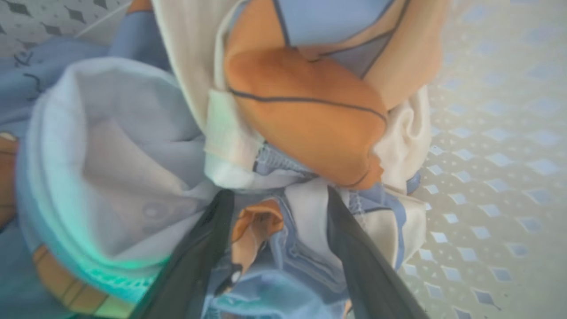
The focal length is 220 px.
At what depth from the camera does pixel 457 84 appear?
0.19 metres

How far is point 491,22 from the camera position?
181mm
